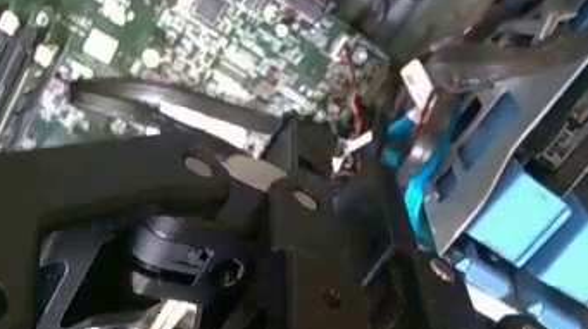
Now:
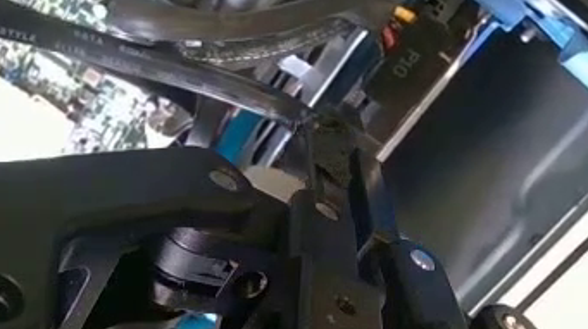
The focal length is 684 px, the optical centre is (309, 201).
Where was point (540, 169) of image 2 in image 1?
out of view
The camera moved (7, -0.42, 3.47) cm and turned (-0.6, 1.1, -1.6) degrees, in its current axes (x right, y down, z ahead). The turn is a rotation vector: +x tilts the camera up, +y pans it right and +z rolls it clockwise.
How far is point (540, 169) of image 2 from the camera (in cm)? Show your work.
Match in image 1: out of view, so can't triangulate
Depth by eye ≈ 20.3 cm
